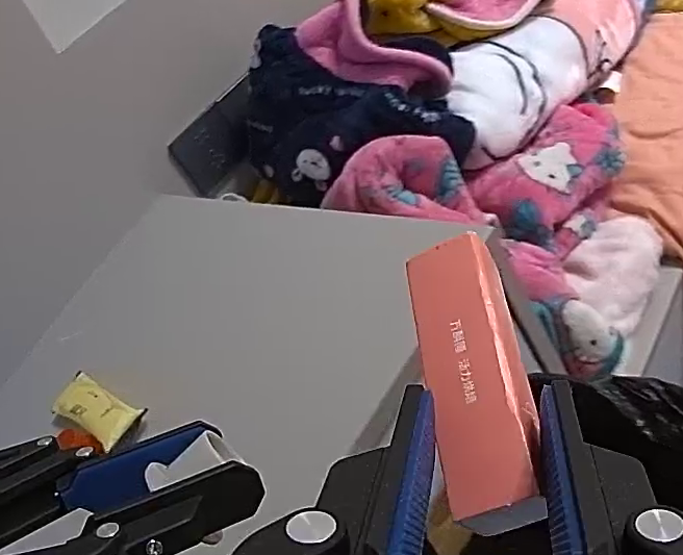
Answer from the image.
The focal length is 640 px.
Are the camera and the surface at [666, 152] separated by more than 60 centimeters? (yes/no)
Yes
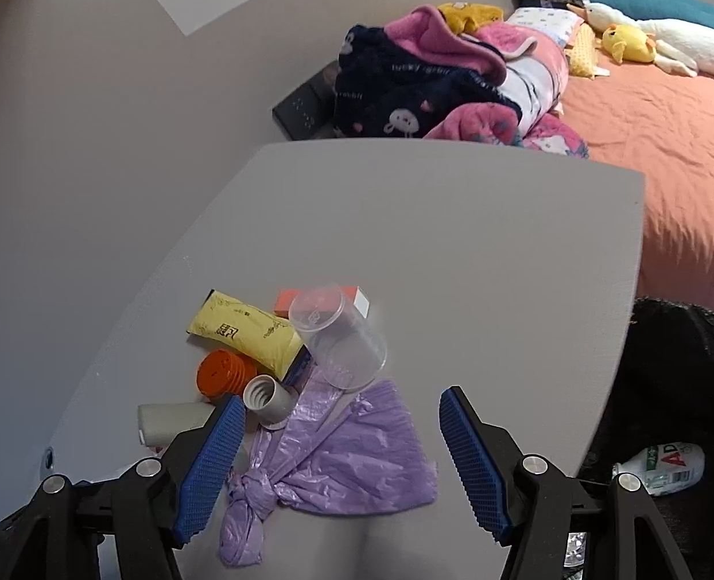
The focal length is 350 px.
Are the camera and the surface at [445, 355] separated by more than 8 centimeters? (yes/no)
Yes
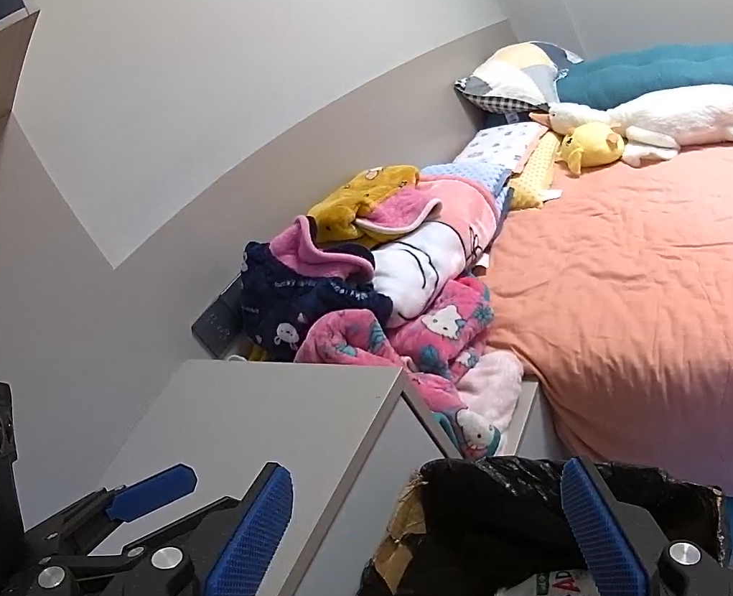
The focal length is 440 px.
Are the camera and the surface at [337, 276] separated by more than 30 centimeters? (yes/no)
Yes
